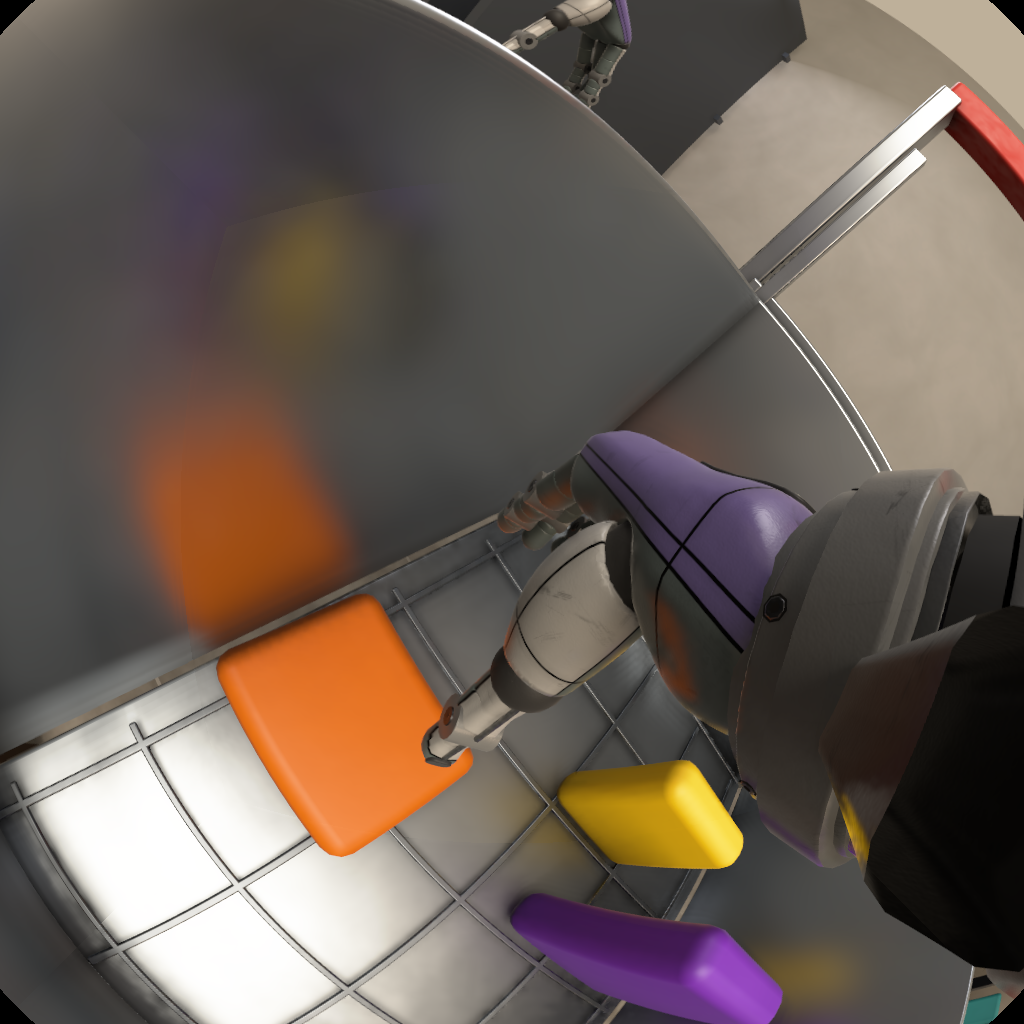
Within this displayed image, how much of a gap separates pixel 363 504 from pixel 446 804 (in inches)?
12.04

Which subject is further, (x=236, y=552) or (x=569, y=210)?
(x=236, y=552)

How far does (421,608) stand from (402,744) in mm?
161

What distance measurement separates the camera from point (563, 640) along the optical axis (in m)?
0.092

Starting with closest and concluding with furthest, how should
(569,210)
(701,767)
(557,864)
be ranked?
(569,210) < (557,864) < (701,767)

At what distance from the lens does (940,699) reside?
19 mm

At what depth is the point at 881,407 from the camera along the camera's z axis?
126.9 centimetres

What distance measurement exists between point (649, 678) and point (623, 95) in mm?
1738

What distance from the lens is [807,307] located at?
134.8 centimetres

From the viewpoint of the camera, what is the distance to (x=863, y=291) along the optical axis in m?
1.154

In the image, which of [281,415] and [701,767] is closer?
[281,415]

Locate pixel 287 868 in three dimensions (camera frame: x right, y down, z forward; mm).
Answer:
(-189, 300, 229)

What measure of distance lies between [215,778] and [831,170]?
2.463 m

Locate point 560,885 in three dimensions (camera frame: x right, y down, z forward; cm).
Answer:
(5.4, 41.8, 34.0)

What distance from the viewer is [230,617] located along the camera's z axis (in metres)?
0.257

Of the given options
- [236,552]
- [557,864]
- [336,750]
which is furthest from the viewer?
[557,864]

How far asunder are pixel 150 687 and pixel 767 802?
38.47 inches

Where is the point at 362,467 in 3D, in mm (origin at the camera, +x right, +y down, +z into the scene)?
(-75, -22, 203)

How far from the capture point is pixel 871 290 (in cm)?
112.8

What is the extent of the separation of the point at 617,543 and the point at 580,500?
1.37 inches

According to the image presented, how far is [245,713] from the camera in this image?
0.838 ft

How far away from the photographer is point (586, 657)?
0.303ft
